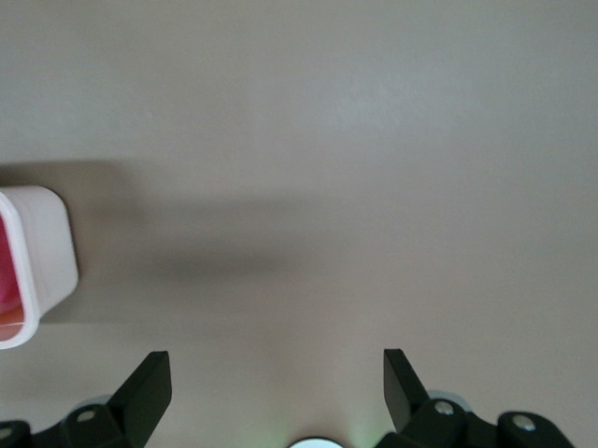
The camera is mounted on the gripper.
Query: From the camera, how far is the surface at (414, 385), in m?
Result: 0.117 m.
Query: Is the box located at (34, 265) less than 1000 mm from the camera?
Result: yes
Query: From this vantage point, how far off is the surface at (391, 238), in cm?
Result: Approximately 58.1 cm.
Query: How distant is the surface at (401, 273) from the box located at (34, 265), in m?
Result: Straight line: 0.539 m.
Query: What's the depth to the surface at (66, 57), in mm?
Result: 543 mm, roughly.
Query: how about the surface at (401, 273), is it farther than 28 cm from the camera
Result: yes
